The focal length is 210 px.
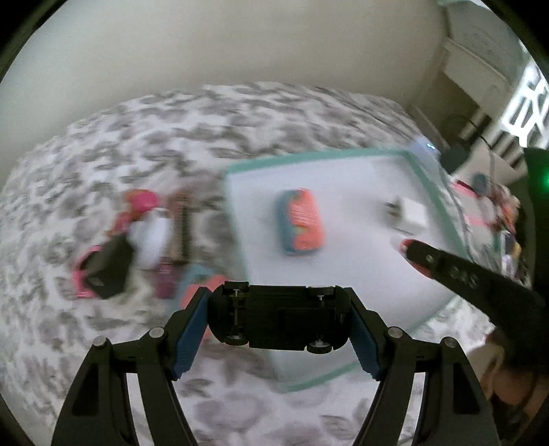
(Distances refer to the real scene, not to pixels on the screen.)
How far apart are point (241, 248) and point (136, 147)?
252 mm

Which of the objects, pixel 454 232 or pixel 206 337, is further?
pixel 454 232

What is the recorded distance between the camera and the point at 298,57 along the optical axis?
1.159 feet

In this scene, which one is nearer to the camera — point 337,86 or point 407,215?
point 407,215

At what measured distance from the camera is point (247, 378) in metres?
0.165

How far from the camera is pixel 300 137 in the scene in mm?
294

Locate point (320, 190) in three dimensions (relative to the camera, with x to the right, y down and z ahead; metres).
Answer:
(0.059, -0.056, 0.255)

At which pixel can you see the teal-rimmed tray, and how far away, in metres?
(425, 185), 0.265 metres

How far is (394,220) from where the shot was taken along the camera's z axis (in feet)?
0.796

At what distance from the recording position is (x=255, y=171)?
24.2 cm

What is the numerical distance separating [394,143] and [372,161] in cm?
11.1

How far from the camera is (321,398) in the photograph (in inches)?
6.30

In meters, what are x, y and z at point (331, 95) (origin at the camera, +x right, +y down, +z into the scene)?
(0.126, -0.307, 0.376)

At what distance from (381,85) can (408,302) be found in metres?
0.552

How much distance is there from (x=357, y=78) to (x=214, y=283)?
1.875 ft

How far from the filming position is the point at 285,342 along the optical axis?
0.098 metres

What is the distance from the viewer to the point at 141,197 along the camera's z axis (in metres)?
0.194

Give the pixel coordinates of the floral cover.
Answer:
[102,164]

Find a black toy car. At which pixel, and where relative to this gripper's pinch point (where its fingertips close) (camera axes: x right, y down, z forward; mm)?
(280, 317), offset (3, 5, -32)

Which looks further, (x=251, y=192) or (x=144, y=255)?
(x=251, y=192)
